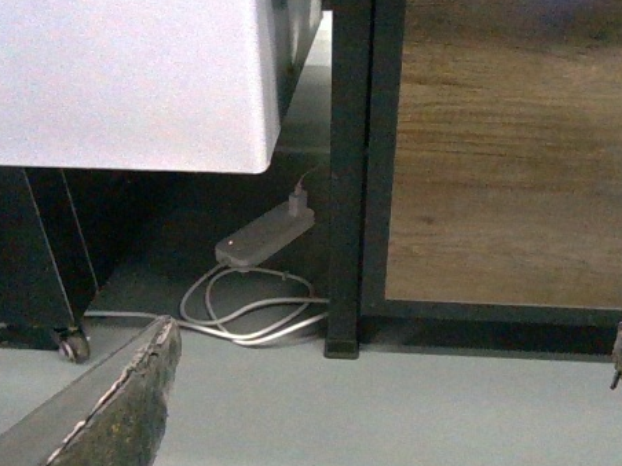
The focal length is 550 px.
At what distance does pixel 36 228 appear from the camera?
748 millimetres

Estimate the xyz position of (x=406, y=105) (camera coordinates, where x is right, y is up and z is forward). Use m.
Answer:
(0.104, 0.138, 0.586)

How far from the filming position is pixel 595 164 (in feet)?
1.956

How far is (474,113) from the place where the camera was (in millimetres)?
583

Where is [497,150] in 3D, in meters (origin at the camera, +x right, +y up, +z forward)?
(0.210, 0.093, 0.603)

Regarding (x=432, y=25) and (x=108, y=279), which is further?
(x=108, y=279)

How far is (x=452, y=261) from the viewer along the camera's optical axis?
2.287ft

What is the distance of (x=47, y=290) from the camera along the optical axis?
80.1 centimetres

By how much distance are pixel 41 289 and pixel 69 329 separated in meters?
0.075

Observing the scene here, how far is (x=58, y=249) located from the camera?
78.4 centimetres

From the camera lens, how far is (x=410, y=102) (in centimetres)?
58.4

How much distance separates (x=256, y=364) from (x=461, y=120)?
452 mm

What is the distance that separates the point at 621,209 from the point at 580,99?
15.7 cm

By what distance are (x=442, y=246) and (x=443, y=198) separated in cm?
7.0

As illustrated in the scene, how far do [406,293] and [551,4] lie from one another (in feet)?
1.288

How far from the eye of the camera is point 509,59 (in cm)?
54.8

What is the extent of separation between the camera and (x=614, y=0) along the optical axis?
0.502 meters

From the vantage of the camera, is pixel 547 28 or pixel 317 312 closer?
pixel 547 28

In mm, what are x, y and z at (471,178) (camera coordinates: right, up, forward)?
(187, 64, 627)

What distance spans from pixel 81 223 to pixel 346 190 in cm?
42.5

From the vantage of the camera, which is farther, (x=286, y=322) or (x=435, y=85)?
(x=286, y=322)
